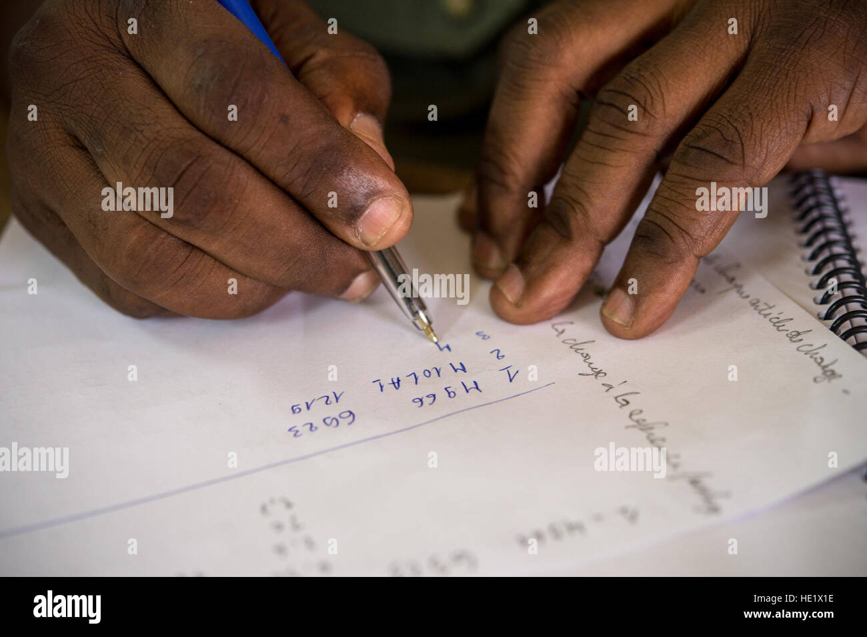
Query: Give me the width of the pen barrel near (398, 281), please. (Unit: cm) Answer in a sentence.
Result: The physical width of the pen barrel near (398, 281) comes out to 0.7 cm.
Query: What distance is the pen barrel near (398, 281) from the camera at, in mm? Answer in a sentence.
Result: The distance between the lens and the pen barrel near (398, 281) is 242 mm.
